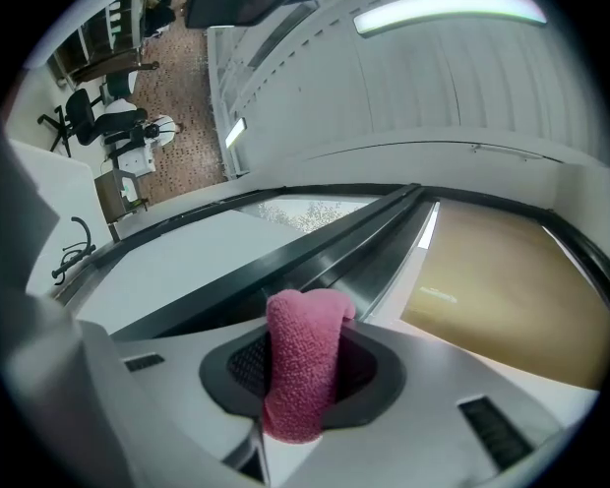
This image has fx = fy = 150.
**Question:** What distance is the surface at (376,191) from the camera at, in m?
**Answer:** 1.04

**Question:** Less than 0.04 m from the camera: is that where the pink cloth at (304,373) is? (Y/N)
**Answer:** N

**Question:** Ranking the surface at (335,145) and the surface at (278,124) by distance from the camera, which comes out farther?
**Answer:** surface at (278,124)

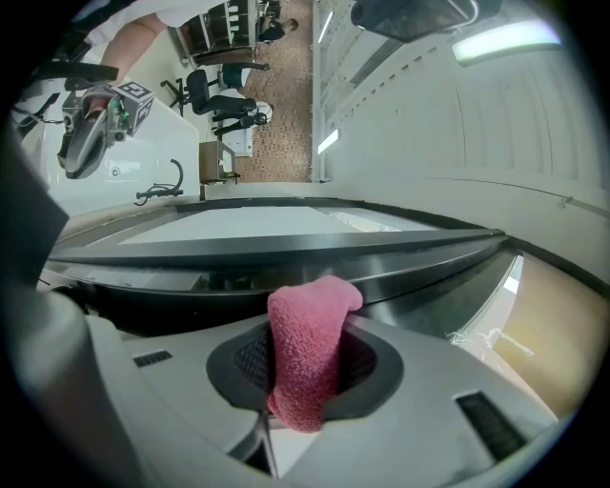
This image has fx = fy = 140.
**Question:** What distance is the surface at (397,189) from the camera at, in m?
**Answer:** 1.36

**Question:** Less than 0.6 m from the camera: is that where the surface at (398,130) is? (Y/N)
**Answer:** N

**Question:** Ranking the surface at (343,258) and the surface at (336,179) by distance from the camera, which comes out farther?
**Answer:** surface at (336,179)

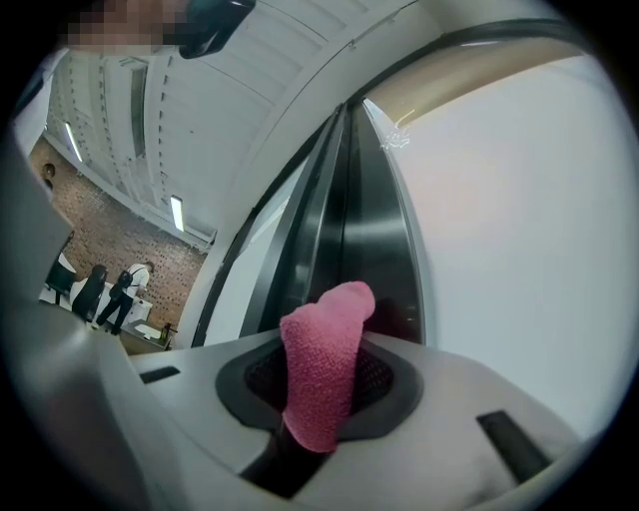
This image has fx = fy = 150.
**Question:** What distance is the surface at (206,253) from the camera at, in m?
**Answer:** 3.05

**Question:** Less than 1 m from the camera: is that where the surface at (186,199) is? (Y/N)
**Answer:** N

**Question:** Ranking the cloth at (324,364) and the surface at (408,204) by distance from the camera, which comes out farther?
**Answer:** surface at (408,204)

